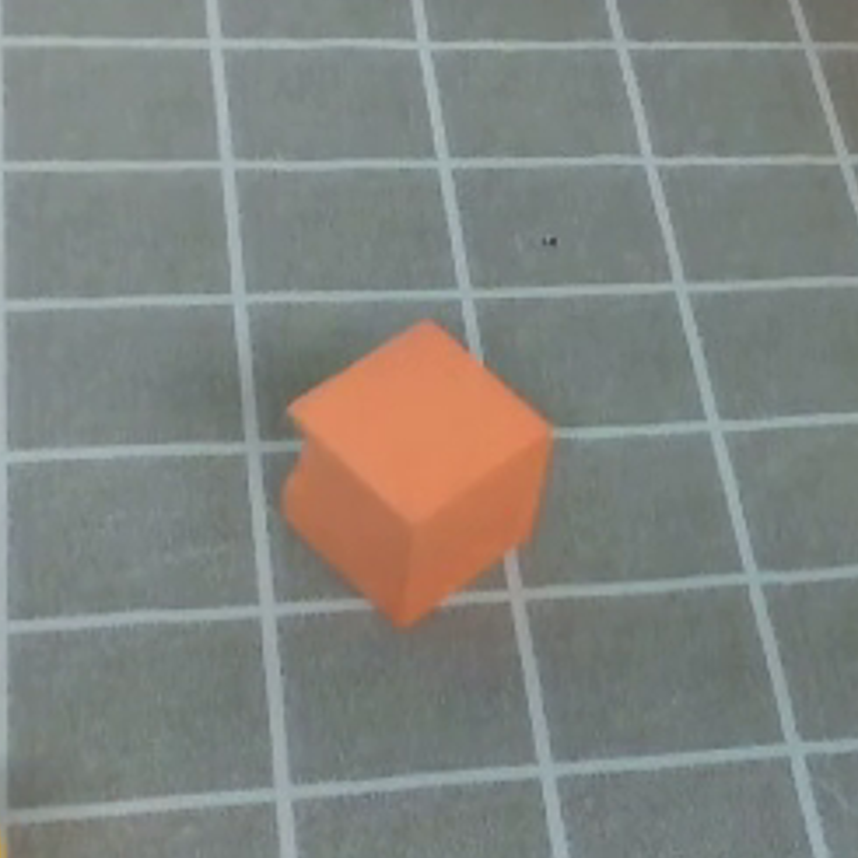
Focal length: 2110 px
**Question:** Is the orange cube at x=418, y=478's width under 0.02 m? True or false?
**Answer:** False

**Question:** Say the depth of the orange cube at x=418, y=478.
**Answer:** Approx. 38.6 cm

